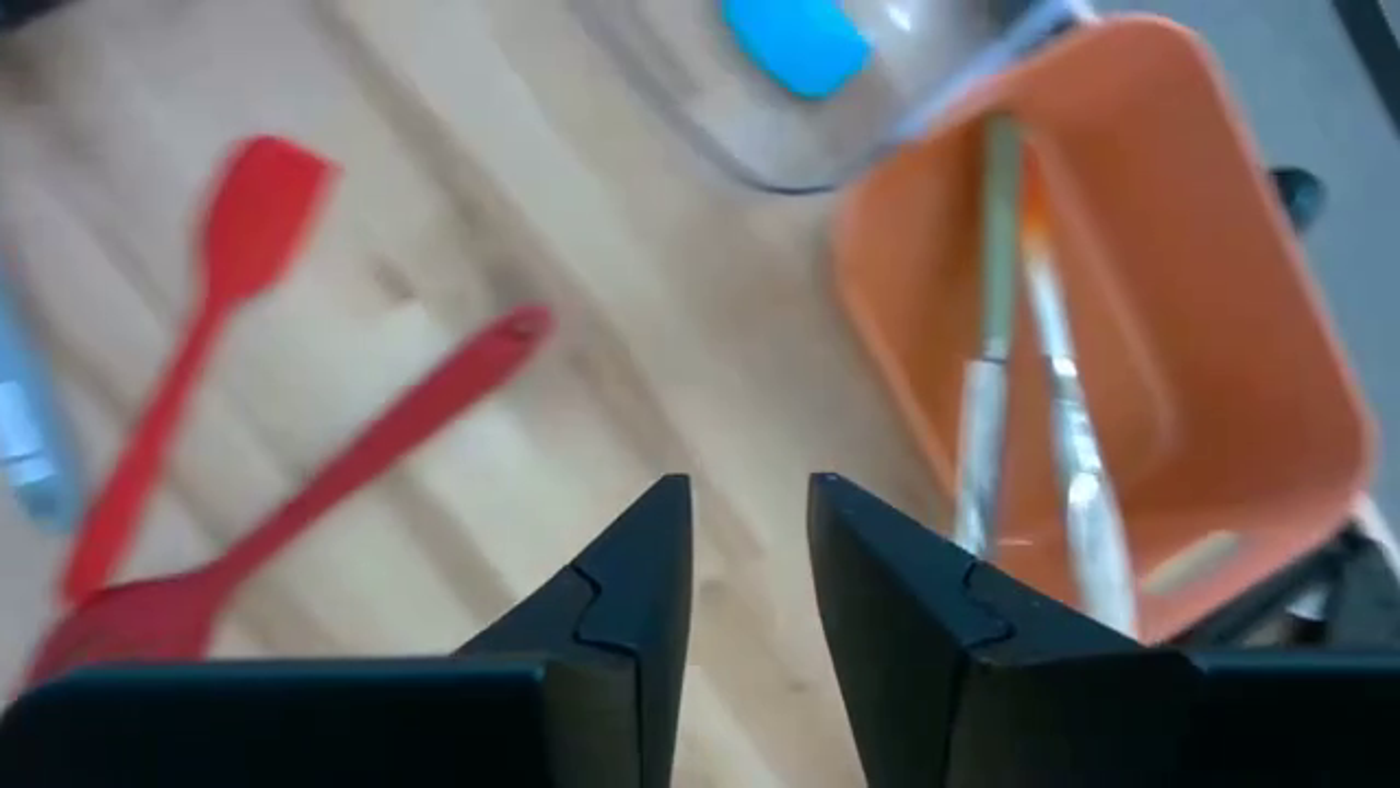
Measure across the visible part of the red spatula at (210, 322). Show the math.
Real size ~ 20.4 cm
Edge pixels: (83, 599), (293, 144)
Size in pixels = sqrt((293 - 83)**2 + (599 - 144)**2) = 501 px
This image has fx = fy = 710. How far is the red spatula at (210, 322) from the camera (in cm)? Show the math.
Distance = focal length * real size / size in pixels = 710 * 20.4 / 501 = 28.9 cm
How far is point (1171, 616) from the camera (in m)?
0.27
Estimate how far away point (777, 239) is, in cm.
31.0
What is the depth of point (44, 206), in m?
0.28
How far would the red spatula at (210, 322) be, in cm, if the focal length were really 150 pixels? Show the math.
Distance = focal length * real size / size in pixels = 150 * 20.4 / 501 = 6.1 cm
